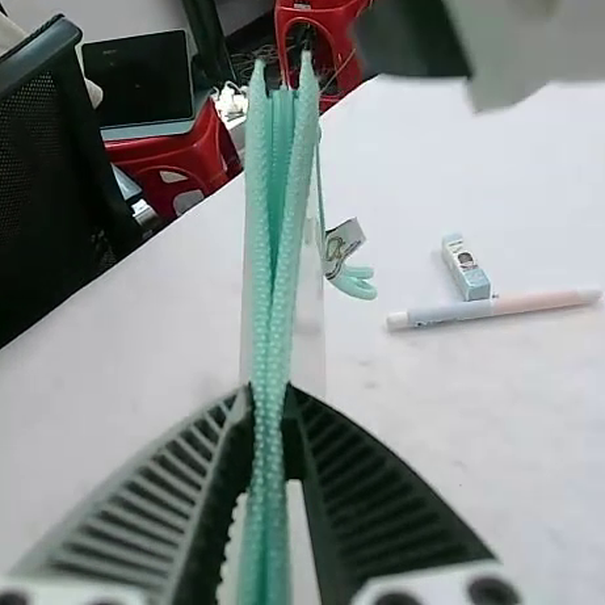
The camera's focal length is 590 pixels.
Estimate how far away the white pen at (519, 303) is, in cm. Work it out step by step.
Real span: about 14.7 cm
Endpoints: (387, 322), (601, 292)
Span in the image = sqrt((601 - 387)^2 + (322 - 292)^2) = 216 px
Depth = focal length * real span / span in the image = 590 * 14.7 / 216 = 40.2 cm
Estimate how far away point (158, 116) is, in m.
1.395
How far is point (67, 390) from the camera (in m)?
0.453
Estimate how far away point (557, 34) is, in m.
0.108
